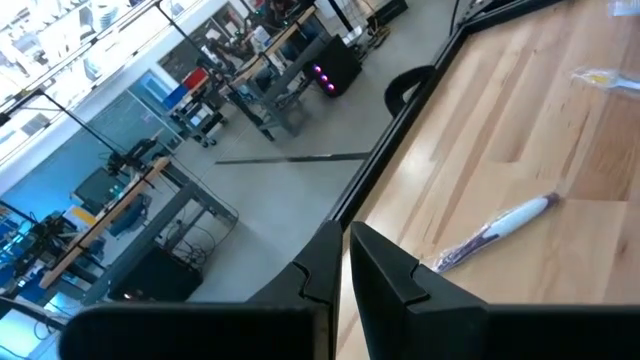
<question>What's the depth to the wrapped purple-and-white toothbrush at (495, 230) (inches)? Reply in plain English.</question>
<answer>The wrapped purple-and-white toothbrush at (495, 230) lies at roughly 11.4 in from the camera.</answer>
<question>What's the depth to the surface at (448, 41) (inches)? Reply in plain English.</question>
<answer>The surface at (448, 41) lies at roughly 23.8 in from the camera.</answer>
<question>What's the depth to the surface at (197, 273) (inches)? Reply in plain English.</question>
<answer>The surface at (197, 273) lies at roughly 109.5 in from the camera.</answer>
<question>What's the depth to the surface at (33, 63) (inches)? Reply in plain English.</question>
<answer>The surface at (33, 63) lies at roughly 127.5 in from the camera.</answer>
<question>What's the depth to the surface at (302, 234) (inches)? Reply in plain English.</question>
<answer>The surface at (302, 234) lies at roughly 86.1 in from the camera.</answer>
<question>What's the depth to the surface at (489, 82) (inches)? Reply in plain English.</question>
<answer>The surface at (489, 82) lies at roughly 18.3 in from the camera.</answer>
